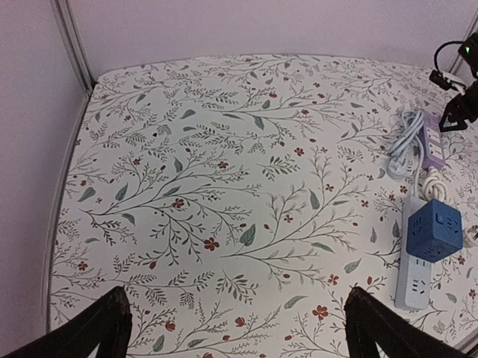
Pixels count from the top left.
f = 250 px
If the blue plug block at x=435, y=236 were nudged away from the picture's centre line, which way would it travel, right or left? right
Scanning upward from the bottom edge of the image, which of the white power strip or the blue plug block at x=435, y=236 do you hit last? the blue plug block
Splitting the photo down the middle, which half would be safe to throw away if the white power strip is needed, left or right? left
